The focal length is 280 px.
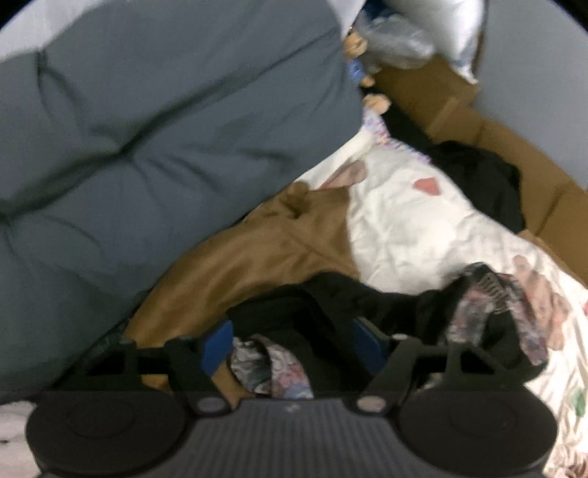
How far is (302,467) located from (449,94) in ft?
2.516

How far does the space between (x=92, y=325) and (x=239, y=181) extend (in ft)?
0.916

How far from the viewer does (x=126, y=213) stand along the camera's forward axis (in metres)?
0.263

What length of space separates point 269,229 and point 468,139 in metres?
0.610

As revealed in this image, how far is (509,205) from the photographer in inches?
19.30

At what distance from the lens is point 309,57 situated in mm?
335

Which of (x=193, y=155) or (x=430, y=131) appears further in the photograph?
(x=430, y=131)

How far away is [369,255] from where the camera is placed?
43.5 cm

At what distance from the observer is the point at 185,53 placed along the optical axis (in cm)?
21.3

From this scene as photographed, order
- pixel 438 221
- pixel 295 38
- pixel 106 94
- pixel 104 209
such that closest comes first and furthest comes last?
pixel 106 94 < pixel 104 209 < pixel 295 38 < pixel 438 221

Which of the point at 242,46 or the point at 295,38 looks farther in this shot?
the point at 295,38

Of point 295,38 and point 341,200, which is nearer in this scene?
point 295,38

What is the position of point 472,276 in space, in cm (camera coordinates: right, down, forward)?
(30.2, 2.9, 37.8)

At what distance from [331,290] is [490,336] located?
25.1 cm

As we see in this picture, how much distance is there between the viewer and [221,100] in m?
0.280

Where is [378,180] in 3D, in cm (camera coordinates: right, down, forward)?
(16.5, -14.8, 48.1)

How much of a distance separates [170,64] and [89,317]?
30.4 centimetres

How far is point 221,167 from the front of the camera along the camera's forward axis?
12.97 inches

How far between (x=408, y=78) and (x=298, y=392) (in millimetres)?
752

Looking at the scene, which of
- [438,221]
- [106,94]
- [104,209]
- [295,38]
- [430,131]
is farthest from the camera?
[430,131]

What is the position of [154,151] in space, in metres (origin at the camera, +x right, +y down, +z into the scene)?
(-0.154, -0.121, 0.262)

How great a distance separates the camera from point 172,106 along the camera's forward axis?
0.236m

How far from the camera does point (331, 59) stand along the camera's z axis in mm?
372
